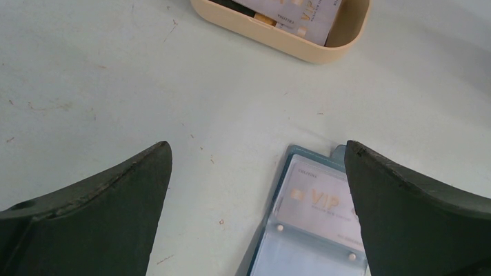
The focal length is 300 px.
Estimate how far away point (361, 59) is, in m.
0.331
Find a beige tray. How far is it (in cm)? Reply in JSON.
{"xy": [225, 17], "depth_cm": 29.4}
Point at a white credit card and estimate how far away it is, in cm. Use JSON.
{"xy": [314, 208], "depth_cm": 27.0}
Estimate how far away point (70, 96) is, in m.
0.291
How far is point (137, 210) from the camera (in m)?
0.106
